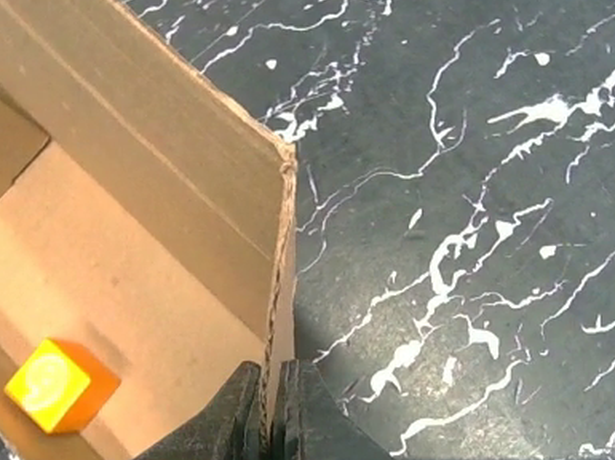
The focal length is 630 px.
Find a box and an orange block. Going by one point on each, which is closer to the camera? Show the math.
Box: pixel (99, 203), depth ≈ 29.4 cm
Orange block: pixel (63, 384), depth ≈ 25.4 cm
Compare the depths: 25.4 < 29.4
Closer: orange block
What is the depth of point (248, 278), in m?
0.22
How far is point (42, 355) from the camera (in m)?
0.26
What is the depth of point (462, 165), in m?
0.28
